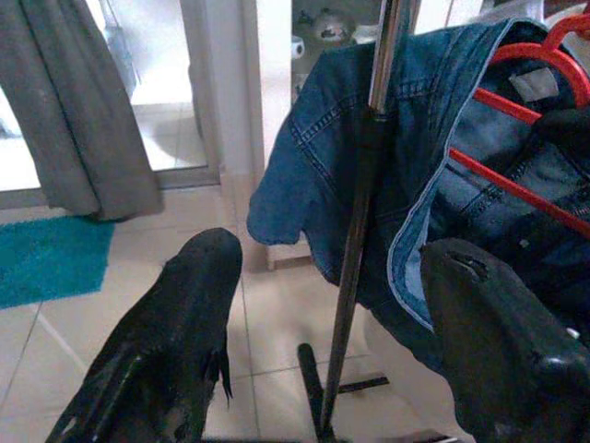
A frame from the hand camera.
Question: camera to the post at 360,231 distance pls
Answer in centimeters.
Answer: 36.2 centimeters

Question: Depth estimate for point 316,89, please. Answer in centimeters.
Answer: 35.0 centimeters

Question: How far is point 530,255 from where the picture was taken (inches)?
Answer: 11.7 inches

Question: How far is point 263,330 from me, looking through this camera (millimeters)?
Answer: 953 millimeters

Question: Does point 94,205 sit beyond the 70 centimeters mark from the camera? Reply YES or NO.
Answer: YES

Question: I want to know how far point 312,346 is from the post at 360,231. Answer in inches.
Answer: 25.1 inches

